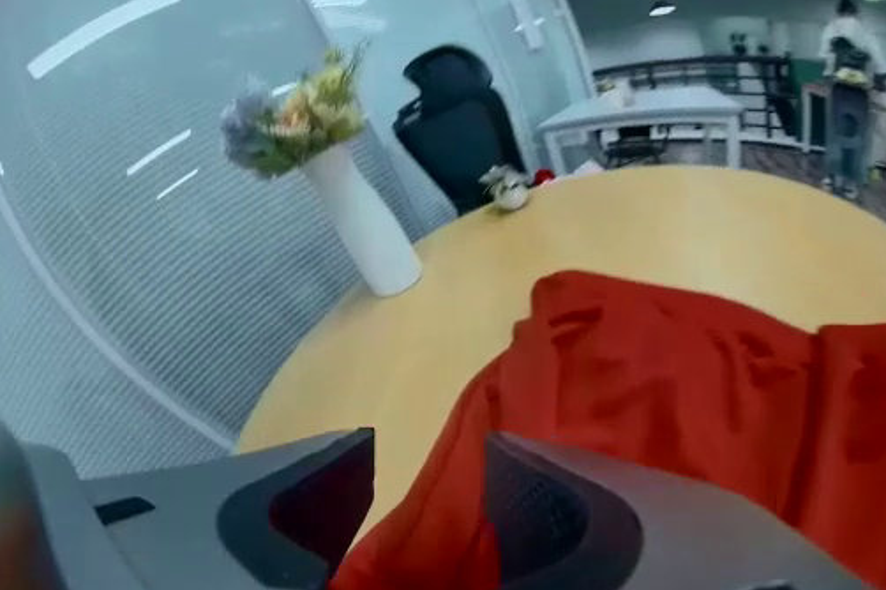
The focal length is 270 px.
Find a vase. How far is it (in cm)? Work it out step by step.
Location: (369, 228)
Opposite edges: (339, 234), (387, 207)
Apparent span = sqrt((387 - 339)^2 + (234 - 207)^2) = 55 px
Actual span: about 8.0 cm
Distance = focal length * actual span / apparent span = 270 * 8.0 / 55 = 39.3 cm
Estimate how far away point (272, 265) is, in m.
0.745
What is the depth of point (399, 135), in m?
0.816
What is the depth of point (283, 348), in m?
0.810
